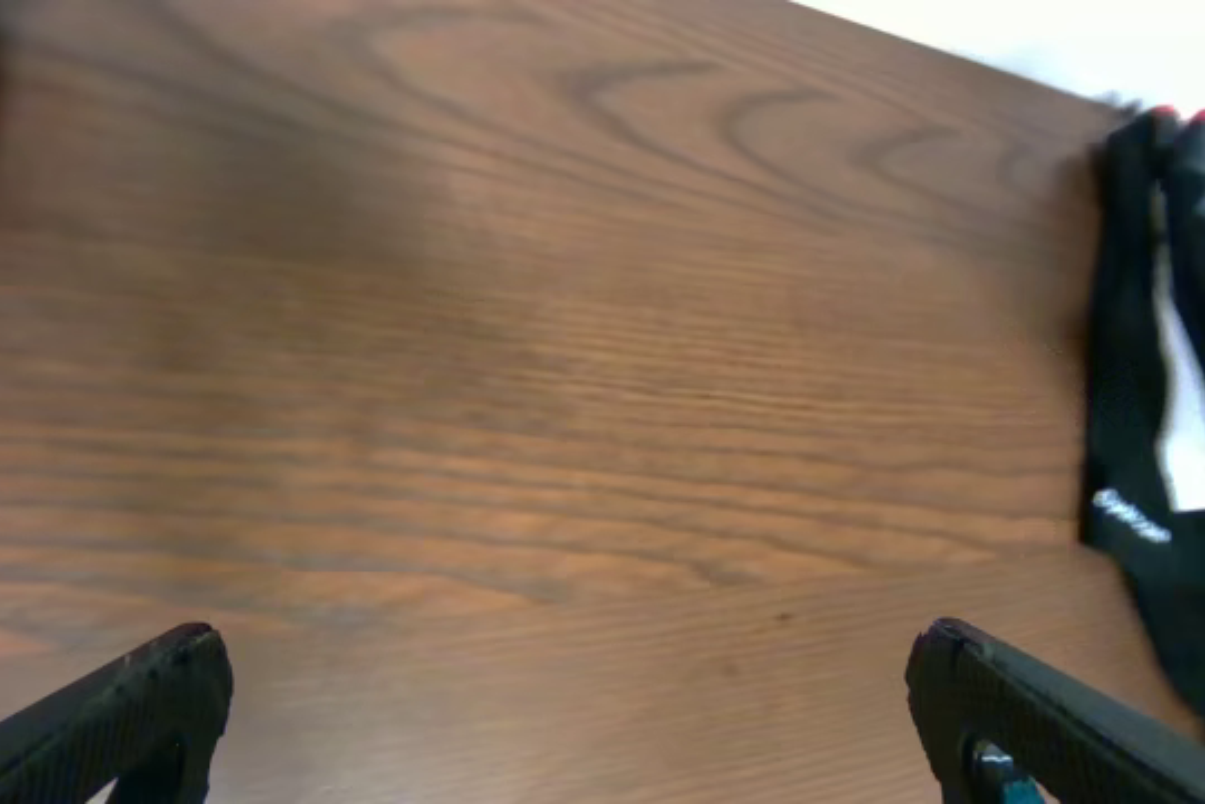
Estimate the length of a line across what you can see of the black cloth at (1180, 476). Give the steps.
True size ≈ 39.9 cm
Edge pixels: (1180, 123), (1180, 693)
Apparent size = 693 - 123 = 570 px
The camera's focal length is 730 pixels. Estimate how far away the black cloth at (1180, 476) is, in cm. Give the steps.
Depth = focal length × true size / apparent size = 730 × 39.9 / 570 = 51.1 cm
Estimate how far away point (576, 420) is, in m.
0.32
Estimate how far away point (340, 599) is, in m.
0.26
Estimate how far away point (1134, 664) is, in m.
0.44
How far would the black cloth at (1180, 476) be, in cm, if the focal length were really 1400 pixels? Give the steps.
Depth = focal length × true size / apparent size = 1400 × 39.9 / 570 = 98.0 cm
